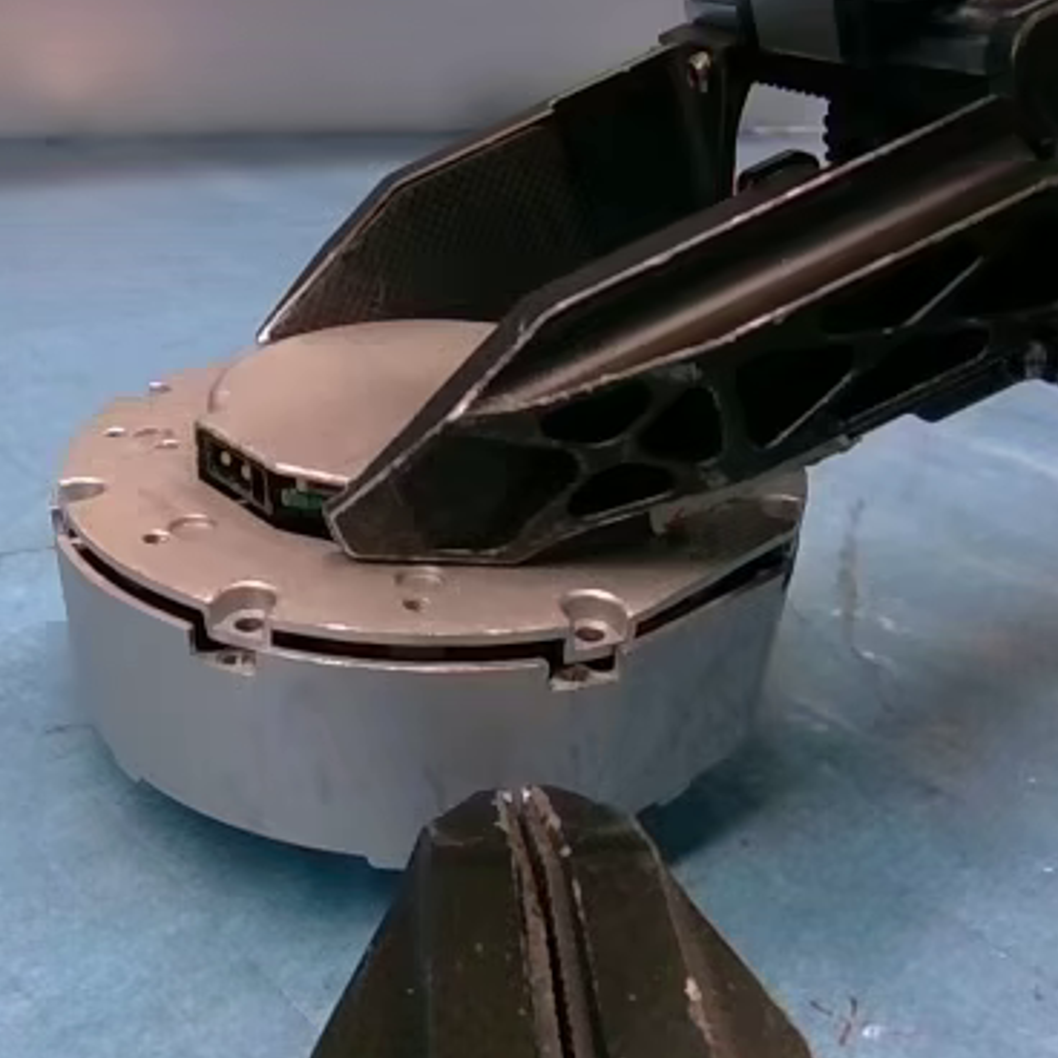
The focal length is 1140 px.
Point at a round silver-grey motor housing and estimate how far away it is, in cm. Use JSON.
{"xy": [320, 697], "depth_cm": 11.4}
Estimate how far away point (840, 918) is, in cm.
14.2
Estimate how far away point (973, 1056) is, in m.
0.127
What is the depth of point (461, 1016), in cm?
6.7
